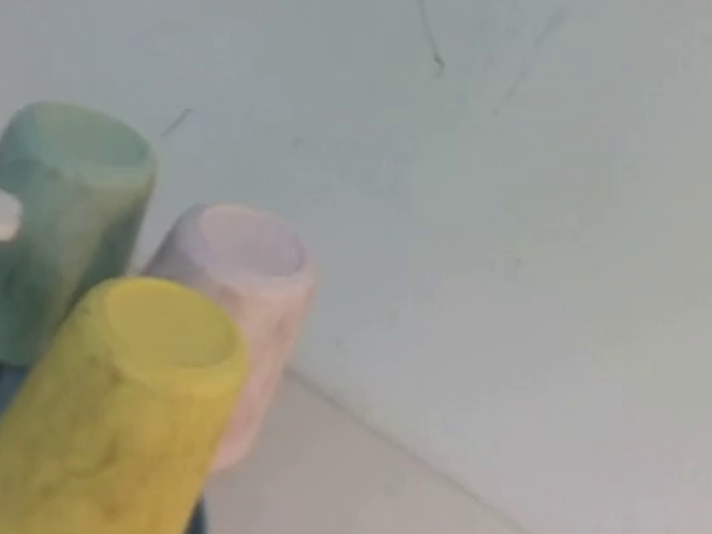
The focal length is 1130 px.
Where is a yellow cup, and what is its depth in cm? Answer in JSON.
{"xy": [81, 486], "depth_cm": 34.3}
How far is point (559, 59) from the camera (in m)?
0.497
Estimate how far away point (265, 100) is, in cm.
55.8
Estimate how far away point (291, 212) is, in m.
0.571
